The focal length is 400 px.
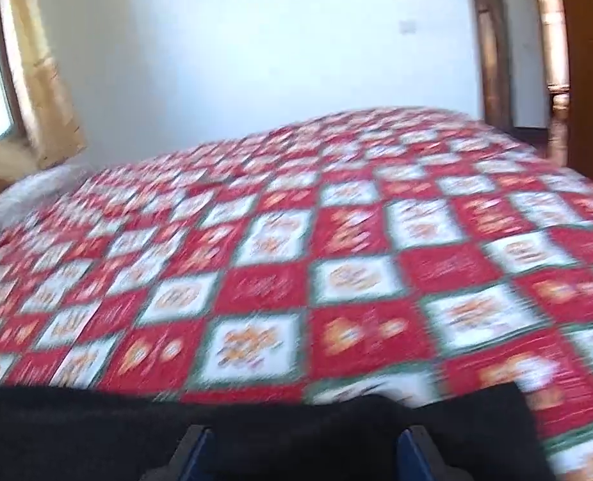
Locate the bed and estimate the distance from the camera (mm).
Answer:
(364, 288), 373 mm

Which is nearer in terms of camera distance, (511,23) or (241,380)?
(241,380)

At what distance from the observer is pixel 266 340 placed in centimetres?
32.3

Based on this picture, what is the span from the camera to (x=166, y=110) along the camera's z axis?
233.8cm

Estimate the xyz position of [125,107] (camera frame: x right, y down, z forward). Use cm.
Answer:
(-109.5, -92.5, 231.6)

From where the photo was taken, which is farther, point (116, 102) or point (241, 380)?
point (116, 102)

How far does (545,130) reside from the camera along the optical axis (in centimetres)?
365.6

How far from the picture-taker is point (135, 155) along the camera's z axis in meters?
2.46

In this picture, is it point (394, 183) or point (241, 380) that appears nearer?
point (241, 380)

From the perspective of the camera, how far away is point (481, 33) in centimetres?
203.9

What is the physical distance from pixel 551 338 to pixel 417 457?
0.21 m

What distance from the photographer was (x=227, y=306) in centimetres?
38.6

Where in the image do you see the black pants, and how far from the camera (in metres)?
(97, 450), 0.225 metres

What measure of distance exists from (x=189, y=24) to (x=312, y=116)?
0.97m

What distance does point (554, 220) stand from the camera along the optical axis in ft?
1.46

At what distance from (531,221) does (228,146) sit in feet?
3.71

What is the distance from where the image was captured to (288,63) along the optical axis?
2.22m

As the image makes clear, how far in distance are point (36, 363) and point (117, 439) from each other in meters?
0.22

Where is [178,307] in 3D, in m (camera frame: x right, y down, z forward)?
(-0.125, 0.068, 0.401)
